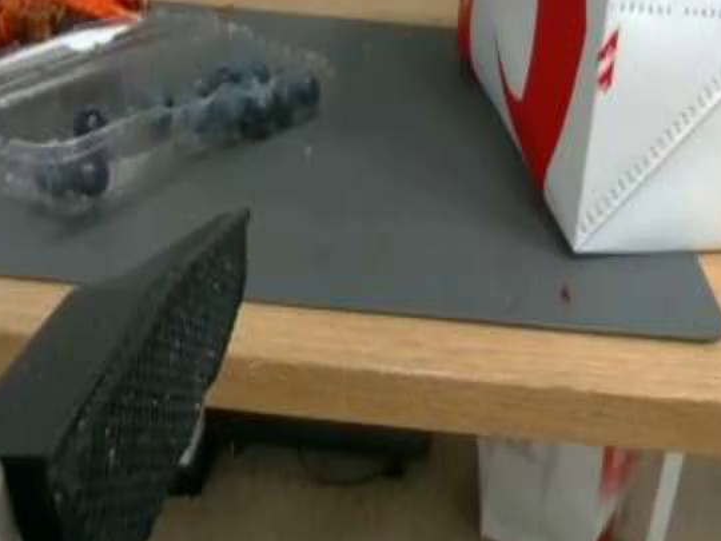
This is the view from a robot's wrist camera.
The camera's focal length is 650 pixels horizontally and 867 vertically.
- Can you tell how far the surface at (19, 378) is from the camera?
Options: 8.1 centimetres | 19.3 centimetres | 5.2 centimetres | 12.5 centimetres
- 8.1 centimetres
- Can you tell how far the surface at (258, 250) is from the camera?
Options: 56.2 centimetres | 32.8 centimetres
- 32.8 centimetres
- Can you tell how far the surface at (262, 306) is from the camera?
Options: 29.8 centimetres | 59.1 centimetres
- 29.8 centimetres
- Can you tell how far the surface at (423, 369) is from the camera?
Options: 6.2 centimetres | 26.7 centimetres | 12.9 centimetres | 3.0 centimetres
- 26.7 centimetres
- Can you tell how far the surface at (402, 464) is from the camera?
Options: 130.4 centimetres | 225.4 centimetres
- 130.4 centimetres
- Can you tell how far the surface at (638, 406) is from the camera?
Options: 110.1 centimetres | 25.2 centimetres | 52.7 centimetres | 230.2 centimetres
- 25.2 centimetres
